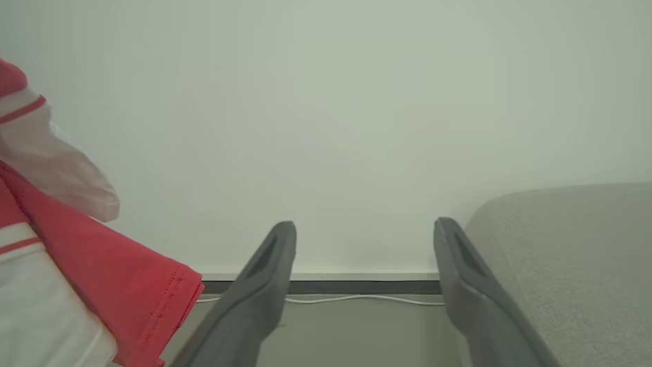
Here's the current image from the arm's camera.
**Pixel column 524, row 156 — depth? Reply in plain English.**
Pixel column 524, row 156 appears at a camera distance of 63.9 cm.

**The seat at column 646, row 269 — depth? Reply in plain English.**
The seat at column 646, row 269 appears at a camera distance of 29.6 cm.

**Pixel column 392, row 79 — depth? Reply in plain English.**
Pixel column 392, row 79 appears at a camera distance of 62.8 cm.

